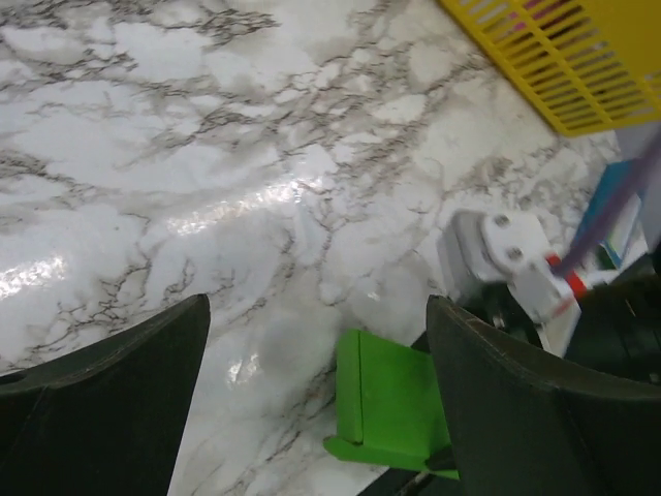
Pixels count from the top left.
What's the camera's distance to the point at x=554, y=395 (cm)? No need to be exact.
6 cm
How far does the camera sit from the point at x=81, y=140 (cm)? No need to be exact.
24 cm
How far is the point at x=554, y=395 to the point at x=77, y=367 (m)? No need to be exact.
0.09 m
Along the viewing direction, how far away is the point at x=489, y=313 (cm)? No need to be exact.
17 cm
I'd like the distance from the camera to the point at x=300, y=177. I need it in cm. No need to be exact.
32 cm
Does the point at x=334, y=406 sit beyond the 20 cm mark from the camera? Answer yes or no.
yes
